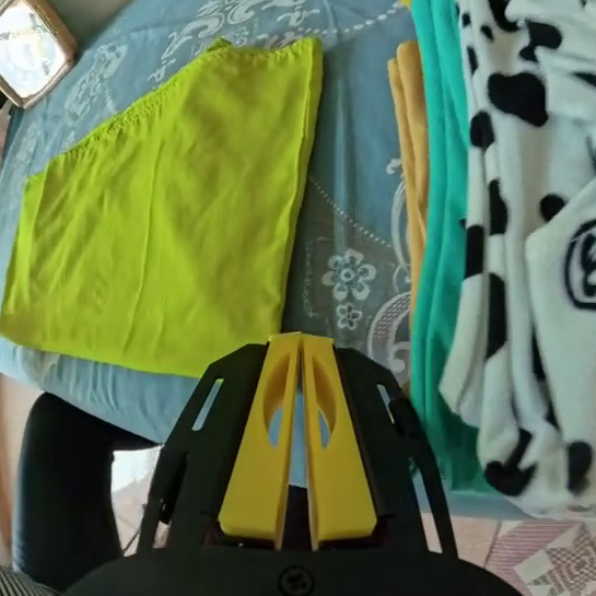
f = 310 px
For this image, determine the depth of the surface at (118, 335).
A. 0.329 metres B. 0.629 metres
A.
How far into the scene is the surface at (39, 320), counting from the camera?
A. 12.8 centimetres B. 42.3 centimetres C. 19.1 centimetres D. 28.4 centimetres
B.
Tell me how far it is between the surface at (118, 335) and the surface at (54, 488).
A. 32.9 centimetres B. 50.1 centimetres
A.
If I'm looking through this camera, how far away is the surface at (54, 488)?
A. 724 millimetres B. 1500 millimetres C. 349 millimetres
C.
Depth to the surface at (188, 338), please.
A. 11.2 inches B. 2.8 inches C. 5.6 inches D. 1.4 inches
A.
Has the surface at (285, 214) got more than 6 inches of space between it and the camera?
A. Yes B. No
A.
